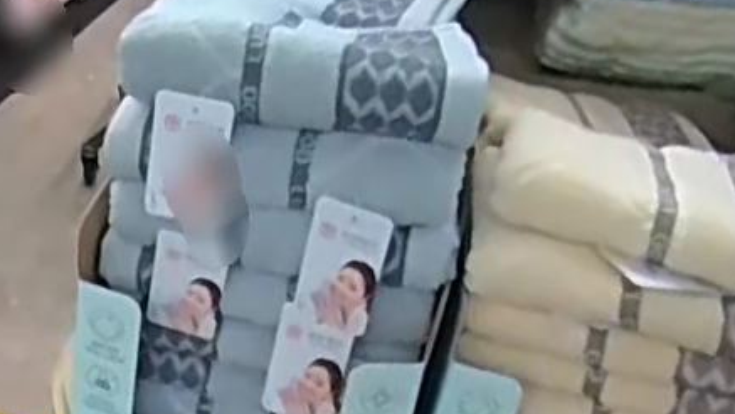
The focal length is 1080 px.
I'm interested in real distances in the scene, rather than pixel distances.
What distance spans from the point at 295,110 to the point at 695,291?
216mm

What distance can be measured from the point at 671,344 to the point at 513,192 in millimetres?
109

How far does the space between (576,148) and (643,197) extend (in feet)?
0.166

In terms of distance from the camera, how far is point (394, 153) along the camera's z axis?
21.88 inches

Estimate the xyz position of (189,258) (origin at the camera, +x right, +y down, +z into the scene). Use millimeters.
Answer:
(-96, 27, 576)

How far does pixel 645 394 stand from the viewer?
585 mm

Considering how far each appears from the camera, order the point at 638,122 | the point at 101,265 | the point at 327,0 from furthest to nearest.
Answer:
the point at 638,122 → the point at 327,0 → the point at 101,265

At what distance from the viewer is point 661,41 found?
3.052 ft

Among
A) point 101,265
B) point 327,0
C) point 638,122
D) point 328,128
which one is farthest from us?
point 638,122

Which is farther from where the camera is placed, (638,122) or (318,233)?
(638,122)

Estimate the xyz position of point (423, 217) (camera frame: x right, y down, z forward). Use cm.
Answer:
(2.8, 0.6, 56.4)

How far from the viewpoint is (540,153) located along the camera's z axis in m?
0.582

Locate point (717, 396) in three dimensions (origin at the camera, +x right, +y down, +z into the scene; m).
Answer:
(0.176, 0.097, 0.574)

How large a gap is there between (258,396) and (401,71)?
21.3cm

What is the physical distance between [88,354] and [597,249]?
0.929 ft

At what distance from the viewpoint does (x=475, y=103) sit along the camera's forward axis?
21.64 inches

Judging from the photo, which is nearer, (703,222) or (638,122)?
(703,222)

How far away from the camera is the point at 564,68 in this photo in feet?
3.162

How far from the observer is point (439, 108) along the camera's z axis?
54.0 cm

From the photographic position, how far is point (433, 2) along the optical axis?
744 mm

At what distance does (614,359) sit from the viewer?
1.900ft

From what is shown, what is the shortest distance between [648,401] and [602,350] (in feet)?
0.123
